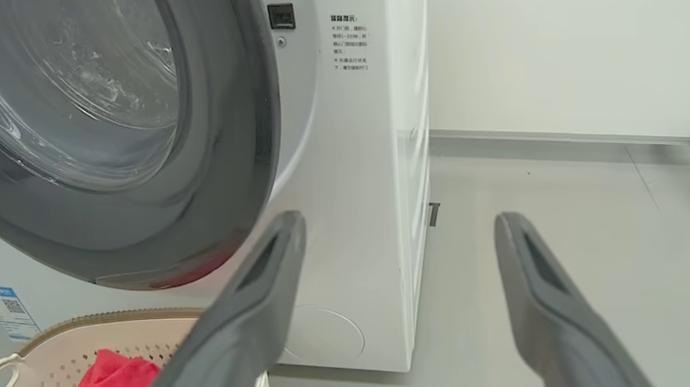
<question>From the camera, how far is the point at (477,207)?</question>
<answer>Around 95.0 cm.</answer>
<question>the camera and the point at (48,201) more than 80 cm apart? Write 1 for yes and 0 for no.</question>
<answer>0</answer>
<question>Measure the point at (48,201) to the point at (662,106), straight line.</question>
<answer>Around 105.1 cm.</answer>
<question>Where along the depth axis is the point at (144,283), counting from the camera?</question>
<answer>Maybe 48.7 cm.</answer>
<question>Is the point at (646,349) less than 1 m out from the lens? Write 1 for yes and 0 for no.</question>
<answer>1</answer>
